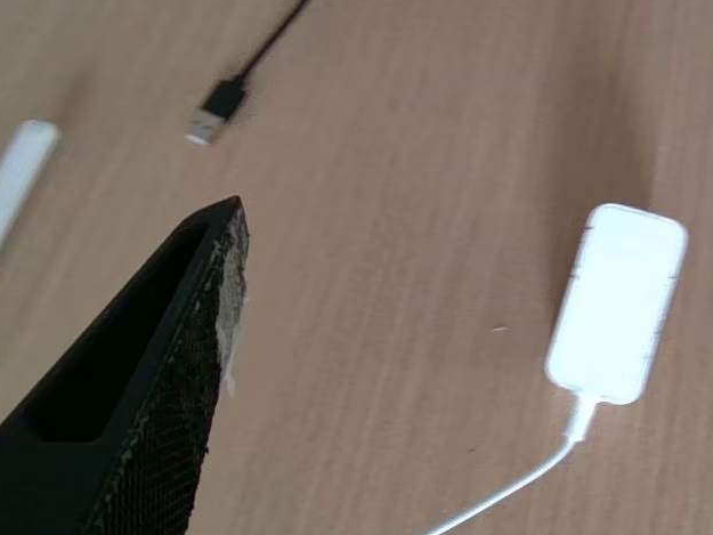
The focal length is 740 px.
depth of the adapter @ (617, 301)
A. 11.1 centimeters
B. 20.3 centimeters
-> B
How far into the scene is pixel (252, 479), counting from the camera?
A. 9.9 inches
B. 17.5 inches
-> A
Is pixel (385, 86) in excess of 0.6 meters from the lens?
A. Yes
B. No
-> B
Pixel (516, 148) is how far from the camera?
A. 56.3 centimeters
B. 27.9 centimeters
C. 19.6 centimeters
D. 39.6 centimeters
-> B
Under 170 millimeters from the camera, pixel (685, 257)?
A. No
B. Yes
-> A
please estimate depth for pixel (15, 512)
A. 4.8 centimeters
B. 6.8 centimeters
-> B
